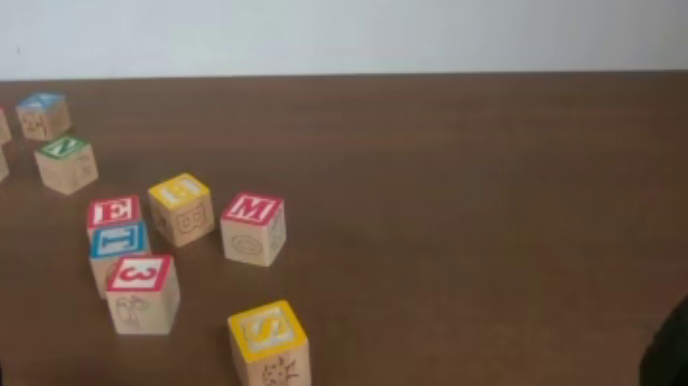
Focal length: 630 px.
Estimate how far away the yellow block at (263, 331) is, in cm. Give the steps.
True span ≈ 3.1 cm
Endpoints: (236, 341), (298, 320)
Span in pixels = √((298 - 236)² + (341 - 320)²) = 65 px
Distance from the camera = focal length × true span / span in pixels = 630 × 3.1 / 65 = 30.0 cm
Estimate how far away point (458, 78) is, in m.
0.61
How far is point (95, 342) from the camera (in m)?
0.34
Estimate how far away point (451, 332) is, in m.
0.33
